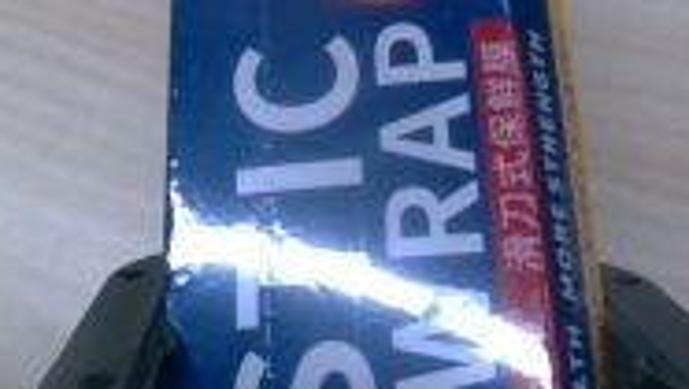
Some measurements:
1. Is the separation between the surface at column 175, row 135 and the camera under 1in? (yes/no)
no
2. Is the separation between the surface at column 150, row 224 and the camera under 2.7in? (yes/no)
no
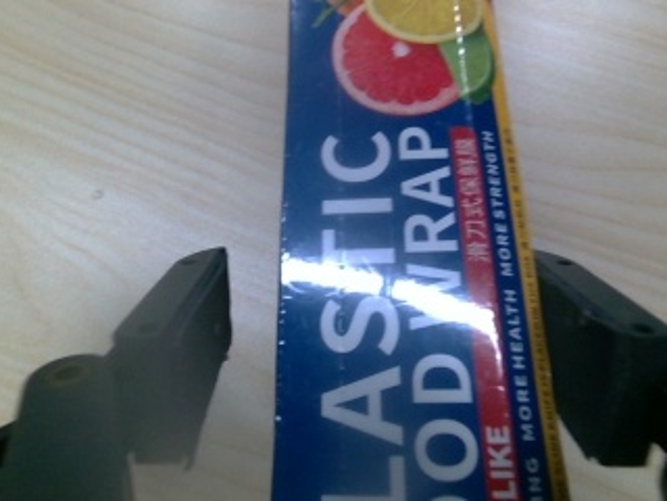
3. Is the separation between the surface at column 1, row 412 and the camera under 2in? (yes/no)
no
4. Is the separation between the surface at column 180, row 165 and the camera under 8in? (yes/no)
yes
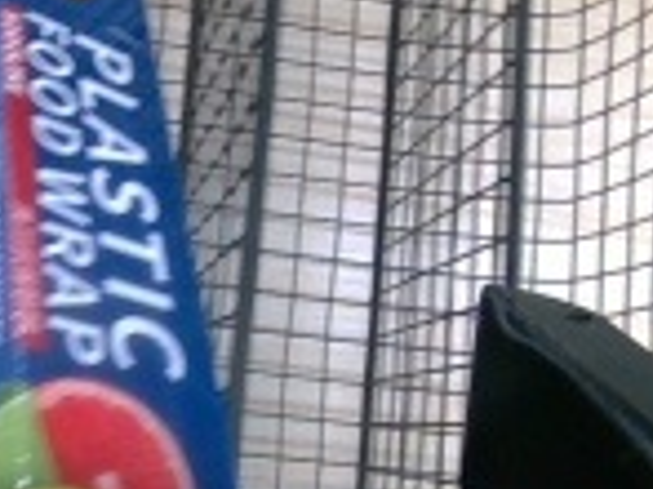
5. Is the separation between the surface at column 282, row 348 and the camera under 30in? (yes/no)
yes
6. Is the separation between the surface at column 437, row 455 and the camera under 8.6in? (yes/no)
no
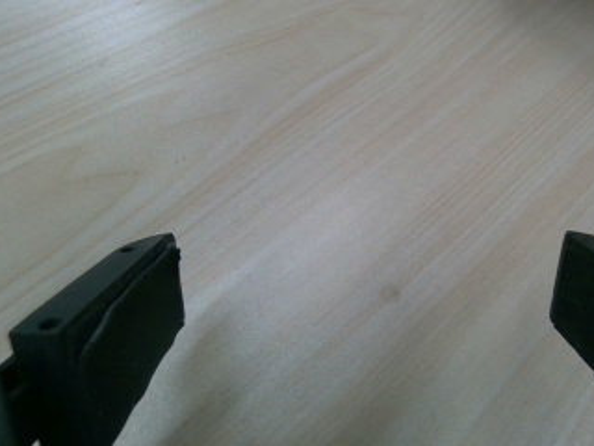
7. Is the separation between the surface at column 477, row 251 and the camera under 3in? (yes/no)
no
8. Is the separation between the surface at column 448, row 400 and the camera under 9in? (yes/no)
yes
